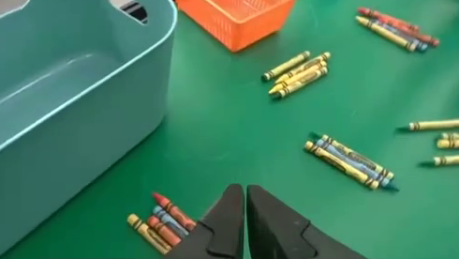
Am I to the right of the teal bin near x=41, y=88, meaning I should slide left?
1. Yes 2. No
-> 1.
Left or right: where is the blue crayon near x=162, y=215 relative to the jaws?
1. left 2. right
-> 1.
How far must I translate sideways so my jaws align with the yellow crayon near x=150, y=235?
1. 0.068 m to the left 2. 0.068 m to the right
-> 1.
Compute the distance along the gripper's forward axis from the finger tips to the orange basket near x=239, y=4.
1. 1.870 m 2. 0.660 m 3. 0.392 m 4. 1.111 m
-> 3.
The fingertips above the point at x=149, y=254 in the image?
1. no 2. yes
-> 2.
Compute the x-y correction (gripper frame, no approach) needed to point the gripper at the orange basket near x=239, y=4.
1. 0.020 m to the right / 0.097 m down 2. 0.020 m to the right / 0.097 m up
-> 2.
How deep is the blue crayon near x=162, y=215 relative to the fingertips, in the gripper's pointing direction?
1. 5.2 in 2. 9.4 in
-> 1.
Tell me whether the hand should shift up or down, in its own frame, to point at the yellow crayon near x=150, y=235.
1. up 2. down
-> 2.
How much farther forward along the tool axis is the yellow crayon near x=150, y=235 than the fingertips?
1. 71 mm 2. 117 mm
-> 2.
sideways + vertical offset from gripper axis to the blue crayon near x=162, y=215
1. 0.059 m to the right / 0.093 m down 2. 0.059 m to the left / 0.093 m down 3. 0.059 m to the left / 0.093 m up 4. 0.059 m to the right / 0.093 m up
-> 2.
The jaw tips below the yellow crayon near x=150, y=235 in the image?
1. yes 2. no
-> 2.
